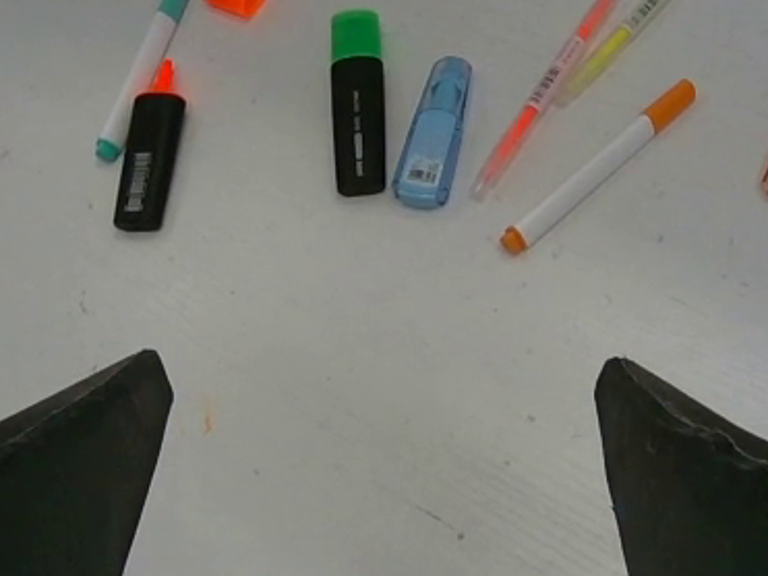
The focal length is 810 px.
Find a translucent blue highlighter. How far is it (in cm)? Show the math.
Position in the image: (425, 170)
Endpoints: (411, 126), (461, 138)
Span in pixels = √((461 - 411)² + (138 - 126)²) = 51 px
Physical span ≈ 2.5 cm
Distance = focal length · physical span / span in pixels = 810 · 2.5 / 51 = 39.7 cm
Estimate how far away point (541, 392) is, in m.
0.344
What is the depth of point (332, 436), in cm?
34.8
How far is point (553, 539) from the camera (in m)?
0.318
